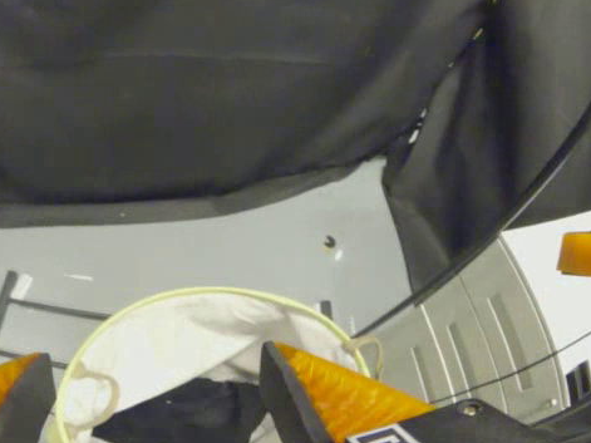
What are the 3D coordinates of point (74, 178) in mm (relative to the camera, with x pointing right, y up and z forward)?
(-605, 126, 977)

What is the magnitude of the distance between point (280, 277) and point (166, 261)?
323mm

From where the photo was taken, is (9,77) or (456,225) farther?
(456,225)

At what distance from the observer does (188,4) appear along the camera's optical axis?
0.687 metres

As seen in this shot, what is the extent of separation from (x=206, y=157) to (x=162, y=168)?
0.129 metres

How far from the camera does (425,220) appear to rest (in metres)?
1.384

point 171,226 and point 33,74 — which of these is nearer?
point 33,74

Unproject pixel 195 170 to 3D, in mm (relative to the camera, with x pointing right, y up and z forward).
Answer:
(-285, 166, 1107)

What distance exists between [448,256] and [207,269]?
0.806 metres

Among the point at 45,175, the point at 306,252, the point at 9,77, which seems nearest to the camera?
the point at 9,77

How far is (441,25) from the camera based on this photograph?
3.061 ft

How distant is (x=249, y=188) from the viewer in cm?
125.4

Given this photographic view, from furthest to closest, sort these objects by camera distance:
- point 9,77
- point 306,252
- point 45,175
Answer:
point 306,252
point 45,175
point 9,77

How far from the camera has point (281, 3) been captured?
75.6 centimetres

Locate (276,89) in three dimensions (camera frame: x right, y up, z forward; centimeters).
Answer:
(-3.4, 36.7, 95.3)

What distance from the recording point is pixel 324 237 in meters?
1.249

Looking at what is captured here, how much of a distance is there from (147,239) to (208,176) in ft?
0.912

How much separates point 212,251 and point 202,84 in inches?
20.36

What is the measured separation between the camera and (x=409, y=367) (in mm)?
911

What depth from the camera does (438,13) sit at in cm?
89.6

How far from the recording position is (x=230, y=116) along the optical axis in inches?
38.56

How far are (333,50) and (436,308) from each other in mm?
720

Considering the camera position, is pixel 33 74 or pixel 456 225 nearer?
pixel 33 74
